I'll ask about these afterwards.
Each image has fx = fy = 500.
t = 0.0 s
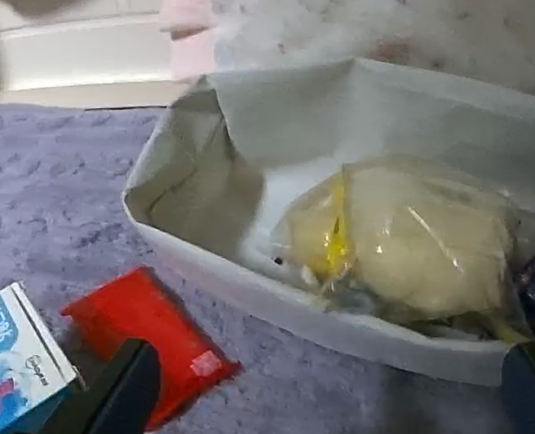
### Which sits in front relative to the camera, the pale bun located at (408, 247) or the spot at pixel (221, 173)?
The pale bun located at (408, 247)

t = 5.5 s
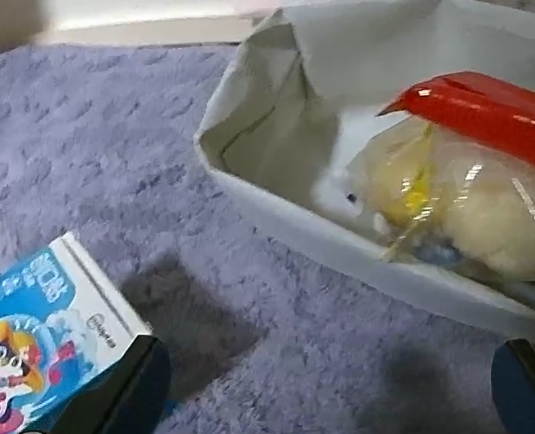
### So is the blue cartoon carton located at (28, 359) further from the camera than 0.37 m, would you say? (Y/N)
N

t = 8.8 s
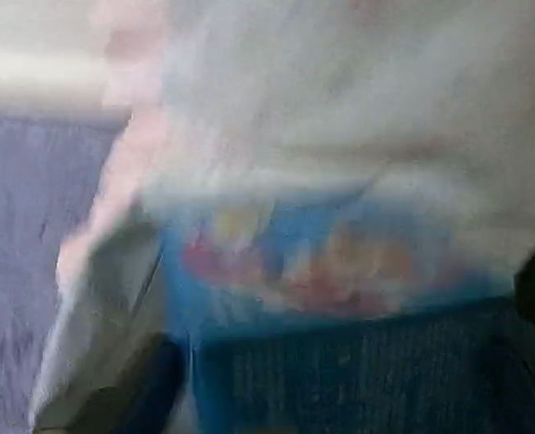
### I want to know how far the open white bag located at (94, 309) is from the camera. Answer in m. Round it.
0.19 m

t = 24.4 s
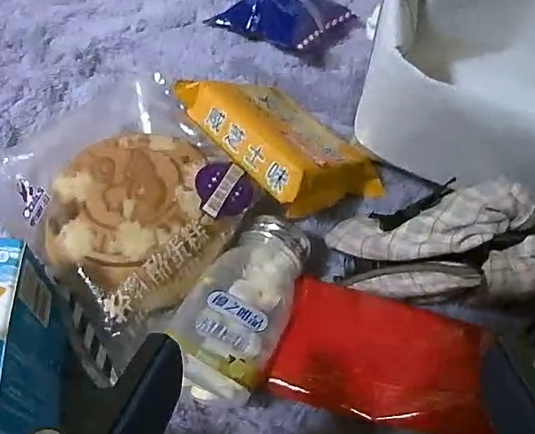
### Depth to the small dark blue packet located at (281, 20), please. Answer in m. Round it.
0.30 m

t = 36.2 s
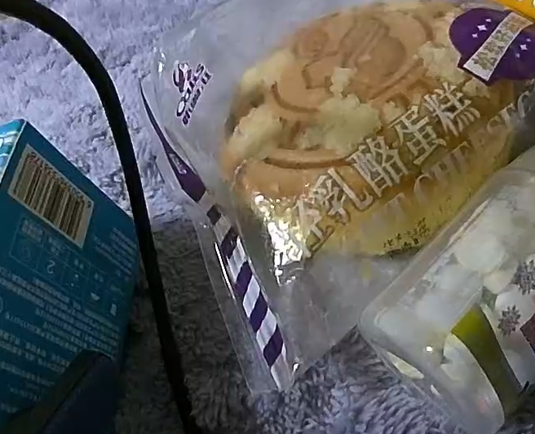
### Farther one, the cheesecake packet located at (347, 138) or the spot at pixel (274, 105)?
The spot at pixel (274, 105)

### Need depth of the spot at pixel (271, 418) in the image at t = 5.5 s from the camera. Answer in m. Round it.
0.21 m

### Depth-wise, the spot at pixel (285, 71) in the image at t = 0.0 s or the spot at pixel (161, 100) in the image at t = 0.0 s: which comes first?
The spot at pixel (285, 71) in the image at t = 0.0 s

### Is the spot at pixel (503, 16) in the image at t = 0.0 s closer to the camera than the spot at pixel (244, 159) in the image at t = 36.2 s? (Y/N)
N

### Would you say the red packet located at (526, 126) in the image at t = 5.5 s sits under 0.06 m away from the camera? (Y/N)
N

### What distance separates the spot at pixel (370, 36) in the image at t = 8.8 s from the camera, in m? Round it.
0.20 m

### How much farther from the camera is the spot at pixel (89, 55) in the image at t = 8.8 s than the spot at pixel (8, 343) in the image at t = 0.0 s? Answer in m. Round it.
0.15 m

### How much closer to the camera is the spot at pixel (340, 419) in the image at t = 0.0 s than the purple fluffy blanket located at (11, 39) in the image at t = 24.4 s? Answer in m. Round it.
0.07 m

